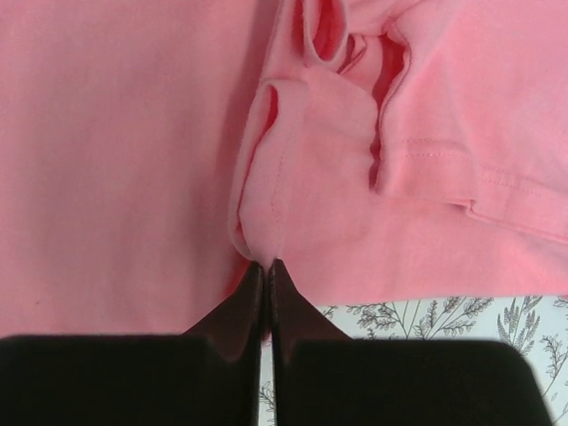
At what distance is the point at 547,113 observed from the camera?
0.644ft

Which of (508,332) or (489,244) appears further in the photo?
(508,332)

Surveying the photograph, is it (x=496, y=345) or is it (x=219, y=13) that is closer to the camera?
(x=496, y=345)

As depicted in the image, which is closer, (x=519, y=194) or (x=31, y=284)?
(x=31, y=284)

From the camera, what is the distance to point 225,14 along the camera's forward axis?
0.461ft

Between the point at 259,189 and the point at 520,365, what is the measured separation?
0.12 meters

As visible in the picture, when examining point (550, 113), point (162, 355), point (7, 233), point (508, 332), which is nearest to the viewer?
point (162, 355)

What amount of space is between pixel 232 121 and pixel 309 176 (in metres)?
0.04

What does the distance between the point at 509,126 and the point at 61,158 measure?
19.6 cm

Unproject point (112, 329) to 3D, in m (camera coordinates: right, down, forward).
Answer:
(-0.071, 0.048, 0.159)

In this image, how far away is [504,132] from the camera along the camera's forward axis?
0.19 meters

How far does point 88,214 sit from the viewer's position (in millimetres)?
145

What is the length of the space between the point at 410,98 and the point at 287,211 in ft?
0.23

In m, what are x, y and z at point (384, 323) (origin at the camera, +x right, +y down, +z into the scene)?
(0.055, 0.060, 0.213)

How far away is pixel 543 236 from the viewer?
0.701 ft

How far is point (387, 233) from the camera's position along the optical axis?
0.19 metres

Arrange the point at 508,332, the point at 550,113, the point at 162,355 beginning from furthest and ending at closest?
the point at 508,332
the point at 550,113
the point at 162,355

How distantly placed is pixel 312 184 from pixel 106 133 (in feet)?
0.27

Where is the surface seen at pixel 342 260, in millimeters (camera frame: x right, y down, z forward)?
(27, 22, 183)

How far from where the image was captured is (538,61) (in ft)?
0.62

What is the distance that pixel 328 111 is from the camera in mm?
157

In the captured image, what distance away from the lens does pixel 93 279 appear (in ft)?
0.50

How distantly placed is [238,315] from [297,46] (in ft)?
0.34
